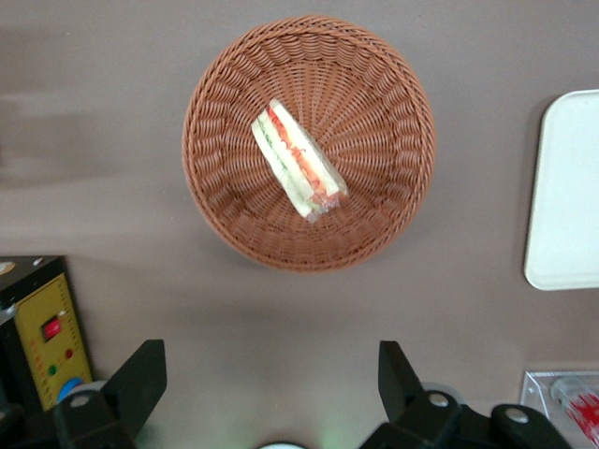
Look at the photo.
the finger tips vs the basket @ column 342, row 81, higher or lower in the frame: lower
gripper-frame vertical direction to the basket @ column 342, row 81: up
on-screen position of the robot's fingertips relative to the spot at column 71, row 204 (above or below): below
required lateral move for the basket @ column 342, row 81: right
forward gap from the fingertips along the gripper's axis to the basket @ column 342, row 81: 30.1 centimeters
